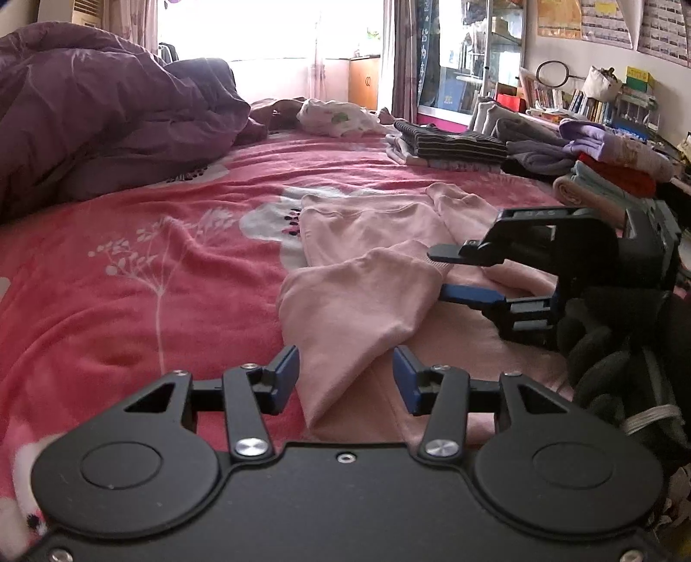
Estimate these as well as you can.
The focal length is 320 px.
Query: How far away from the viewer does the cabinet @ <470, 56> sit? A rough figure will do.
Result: It's about 162 centimeters away.
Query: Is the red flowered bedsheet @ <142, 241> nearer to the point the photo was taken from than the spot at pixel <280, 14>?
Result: yes
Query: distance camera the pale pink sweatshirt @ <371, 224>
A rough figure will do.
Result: It's roughly 36 centimeters from the lens.
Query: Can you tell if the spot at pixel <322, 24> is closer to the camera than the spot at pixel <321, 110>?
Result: no
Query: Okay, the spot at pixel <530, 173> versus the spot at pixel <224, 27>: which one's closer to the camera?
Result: That's the spot at pixel <530, 173>.
